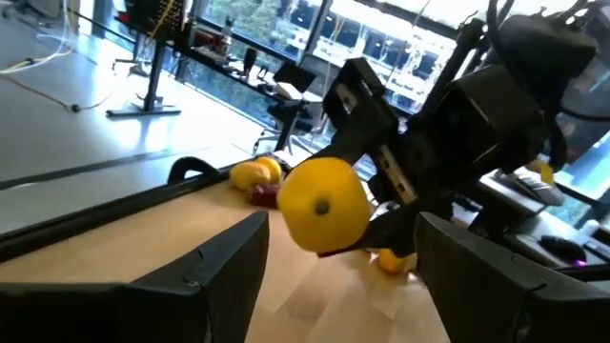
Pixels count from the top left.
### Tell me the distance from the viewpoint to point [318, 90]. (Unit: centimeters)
278.0 cm

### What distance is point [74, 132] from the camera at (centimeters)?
205.3 cm

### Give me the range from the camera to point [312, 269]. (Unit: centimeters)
47.8 cm

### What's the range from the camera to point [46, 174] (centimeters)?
161.9 cm

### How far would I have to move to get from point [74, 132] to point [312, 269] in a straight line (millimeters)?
2265 mm

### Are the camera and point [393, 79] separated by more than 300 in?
no

